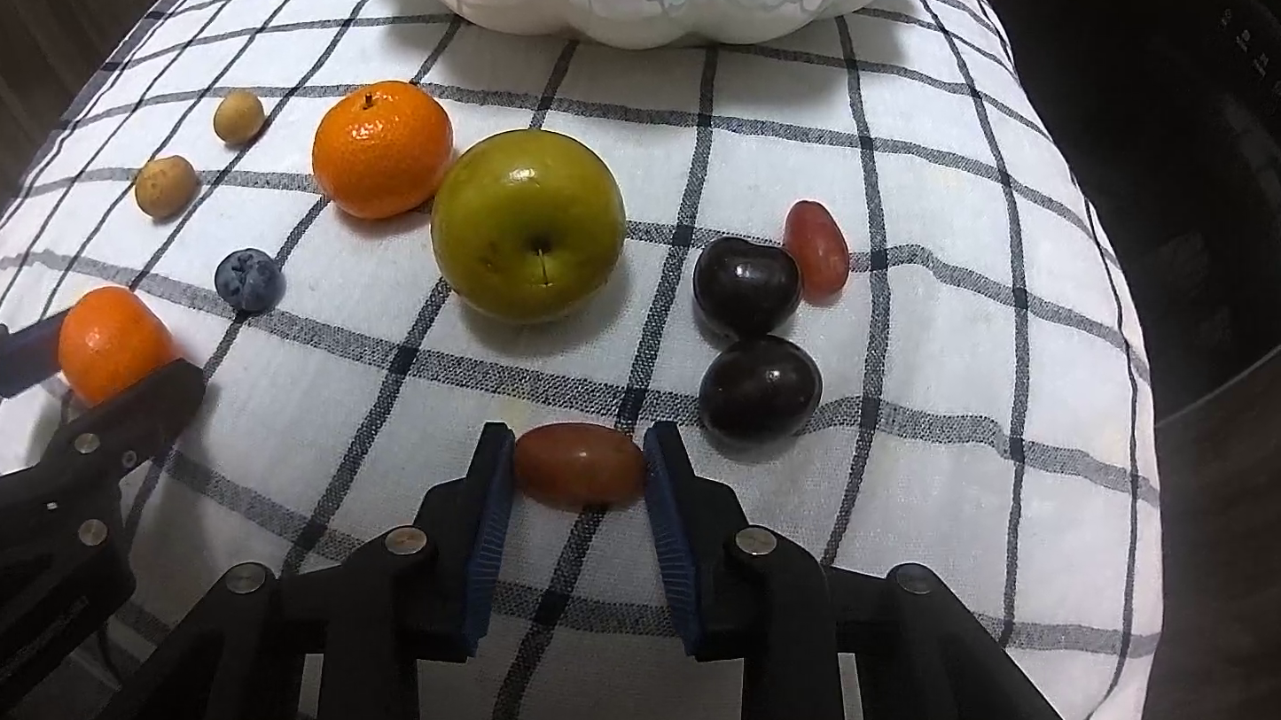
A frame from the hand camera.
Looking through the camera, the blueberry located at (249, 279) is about 14.5 cm away.
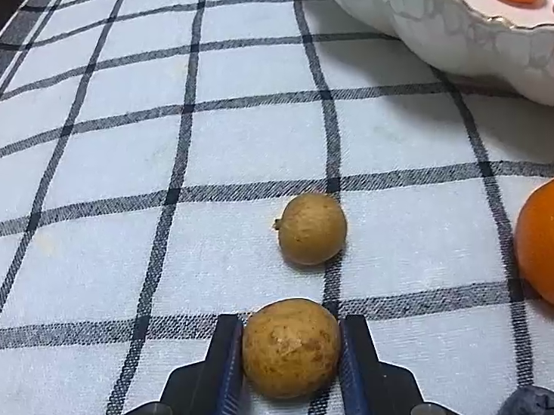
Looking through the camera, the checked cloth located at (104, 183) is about 18.0 cm away.
